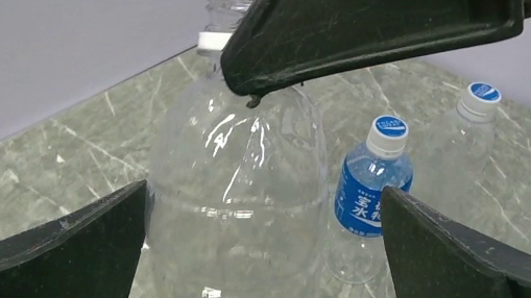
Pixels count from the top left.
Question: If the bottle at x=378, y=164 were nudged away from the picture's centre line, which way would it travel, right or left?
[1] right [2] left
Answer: 1

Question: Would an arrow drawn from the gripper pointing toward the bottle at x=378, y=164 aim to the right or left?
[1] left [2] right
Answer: 2

